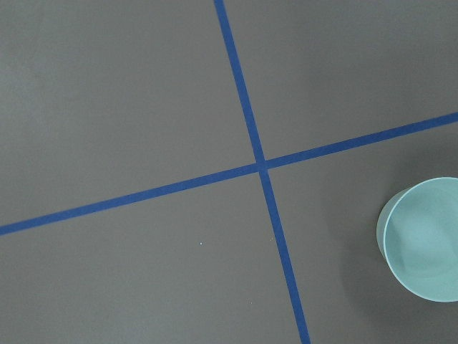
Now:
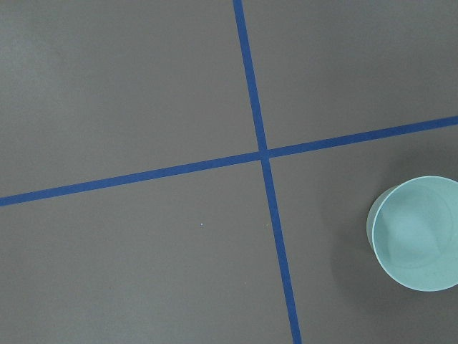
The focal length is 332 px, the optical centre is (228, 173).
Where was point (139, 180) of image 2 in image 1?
[132, 202]
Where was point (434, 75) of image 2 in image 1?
[436, 69]
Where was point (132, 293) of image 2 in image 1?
[132, 322]
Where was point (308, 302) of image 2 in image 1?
[320, 320]
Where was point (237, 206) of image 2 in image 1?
[237, 222]
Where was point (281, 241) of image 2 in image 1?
[286, 256]
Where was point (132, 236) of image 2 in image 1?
[129, 261]
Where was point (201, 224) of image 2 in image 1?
[200, 244]
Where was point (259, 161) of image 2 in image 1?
[257, 173]
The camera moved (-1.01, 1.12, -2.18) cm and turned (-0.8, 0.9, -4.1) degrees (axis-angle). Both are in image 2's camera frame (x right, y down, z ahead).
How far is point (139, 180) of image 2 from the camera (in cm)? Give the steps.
In image 1: (132, 202)
Lens distortion: small
With the camera's turn undone = (132, 202) rotated by (0.8, -0.9, 4.1) degrees = (125, 190)
Parallax in x = 125 - 139 = -14 px
Pixels from centre = 125 - 228 = -103 px
Depth = (focal length * move right - pixels from centre * move ahead) / parallax = (332 * (-1.01) - (-103) * (-2.18)) / (-14) = (-335.32 - 224.54) / (-14) = -559.86 / (-14) = 40.0 cm
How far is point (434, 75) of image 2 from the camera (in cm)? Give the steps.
In image 1: (436, 69)
Lens distortion: small
With the camera's turn undone = (436, 69) rotated by (0.8, -0.9, 4.1) degrees = (437, 80)
Parallax in y = 80 - 75 = 5 px, too small to triangulate
Depth by eye: about 38.2 cm
